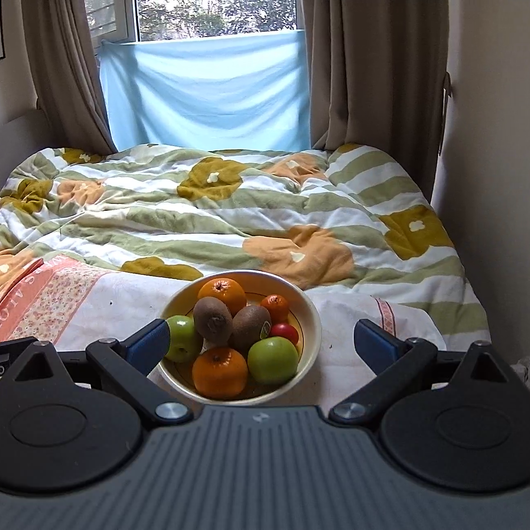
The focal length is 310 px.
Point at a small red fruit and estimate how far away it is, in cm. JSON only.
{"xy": [285, 331], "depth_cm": 33.5}
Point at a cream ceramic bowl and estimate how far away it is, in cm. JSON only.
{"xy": [310, 322], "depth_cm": 34.8}
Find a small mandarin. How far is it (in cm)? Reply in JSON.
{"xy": [274, 307], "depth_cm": 36.1}
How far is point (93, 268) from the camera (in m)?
0.516
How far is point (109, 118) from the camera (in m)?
1.499
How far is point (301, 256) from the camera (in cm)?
74.5
